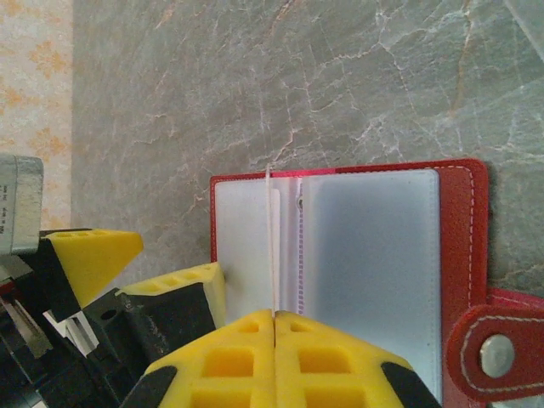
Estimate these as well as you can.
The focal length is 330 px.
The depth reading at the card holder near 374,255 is 0.13 metres.
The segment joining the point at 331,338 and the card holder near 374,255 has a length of 0.06 metres.
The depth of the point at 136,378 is 0.14 metres.
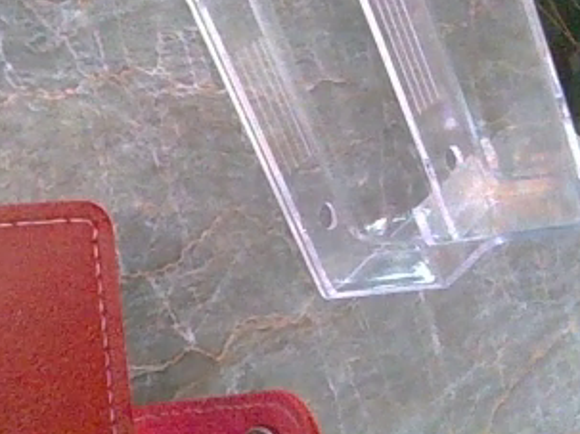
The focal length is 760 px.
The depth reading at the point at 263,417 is 0.13 metres.
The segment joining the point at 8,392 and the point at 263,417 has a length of 0.04 metres.
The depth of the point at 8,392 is 0.11 metres.
